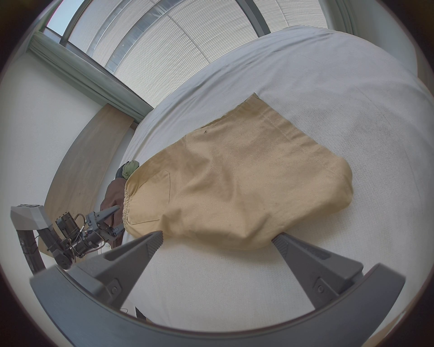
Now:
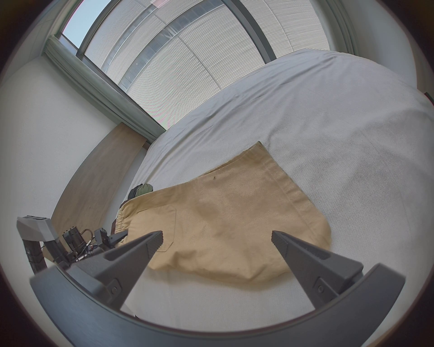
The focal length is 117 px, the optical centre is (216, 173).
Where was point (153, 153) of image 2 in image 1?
[141, 132]
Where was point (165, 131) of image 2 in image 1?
[152, 109]
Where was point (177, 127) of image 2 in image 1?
[164, 102]
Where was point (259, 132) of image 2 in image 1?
[248, 92]
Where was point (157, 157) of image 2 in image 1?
[144, 134]
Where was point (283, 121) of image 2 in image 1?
[274, 80]
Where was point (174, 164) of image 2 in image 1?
[160, 136]
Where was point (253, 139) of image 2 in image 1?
[242, 98]
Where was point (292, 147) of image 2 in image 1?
[284, 101]
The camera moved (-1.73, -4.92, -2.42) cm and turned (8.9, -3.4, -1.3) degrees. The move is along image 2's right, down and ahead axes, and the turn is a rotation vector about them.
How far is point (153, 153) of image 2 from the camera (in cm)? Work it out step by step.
Same point in image 1: (141, 132)
Lens distortion: too large to triangulate
Depth by eye ~ 94.2 cm
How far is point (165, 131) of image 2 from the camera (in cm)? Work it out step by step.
Same point in image 1: (152, 109)
Lens distortion: too large to triangulate
Depth by eye ~ 128.9 cm
